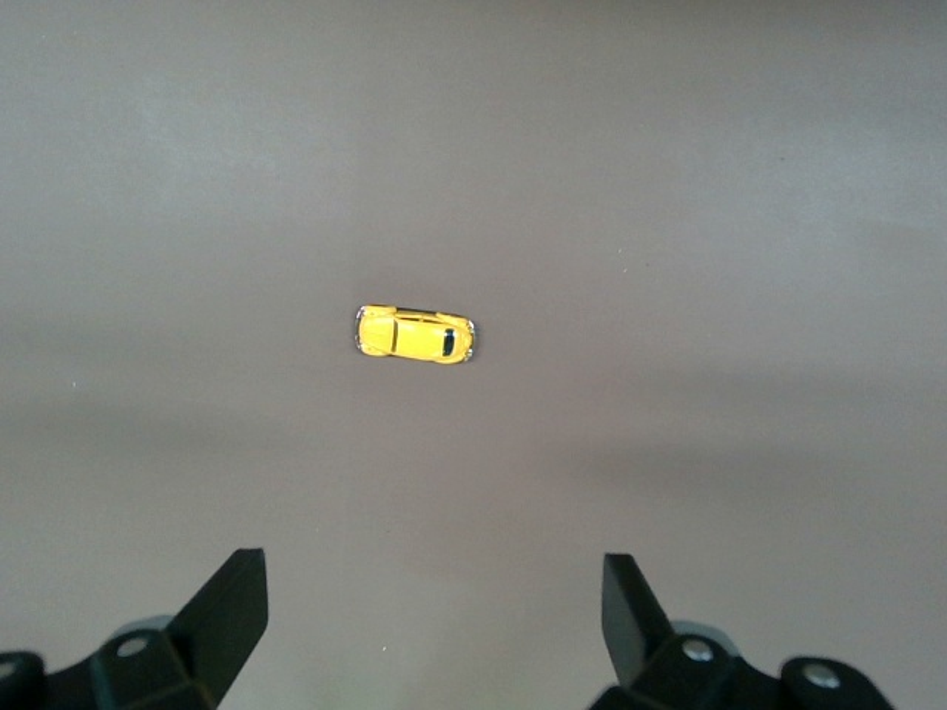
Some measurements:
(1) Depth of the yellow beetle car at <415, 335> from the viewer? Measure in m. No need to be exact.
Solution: 0.52 meters
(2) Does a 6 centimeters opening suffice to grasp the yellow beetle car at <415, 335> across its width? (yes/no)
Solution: Yes
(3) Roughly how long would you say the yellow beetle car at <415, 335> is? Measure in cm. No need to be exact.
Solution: 11 centimeters
